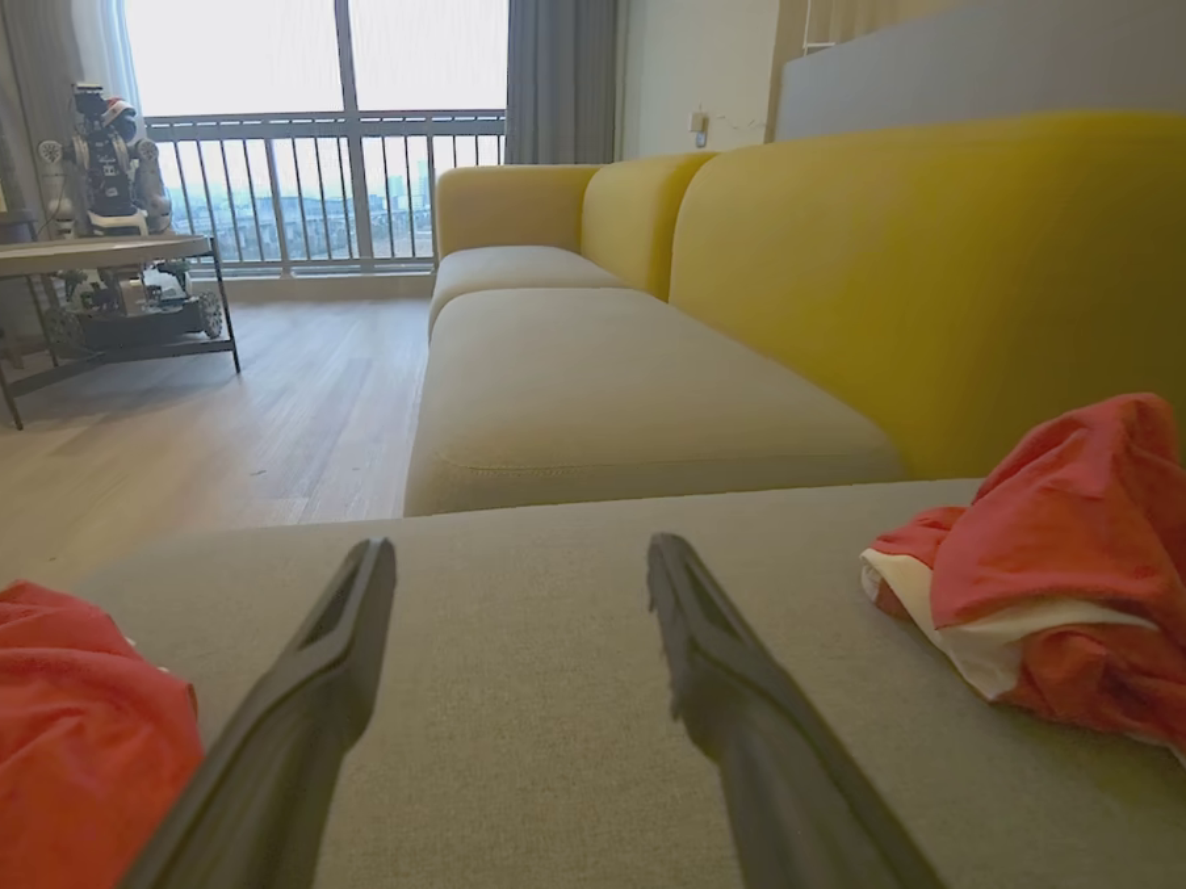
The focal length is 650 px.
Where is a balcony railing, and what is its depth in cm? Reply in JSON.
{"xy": [302, 181], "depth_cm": 317.3}
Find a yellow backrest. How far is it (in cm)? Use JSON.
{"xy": [1004, 271], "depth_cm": 60.2}
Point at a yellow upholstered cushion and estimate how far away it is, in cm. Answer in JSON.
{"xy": [501, 205], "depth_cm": 242.9}
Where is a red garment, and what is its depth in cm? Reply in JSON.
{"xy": [5, 779], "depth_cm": 21.9}
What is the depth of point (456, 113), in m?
3.096
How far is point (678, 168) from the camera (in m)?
1.530
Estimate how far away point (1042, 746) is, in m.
0.264
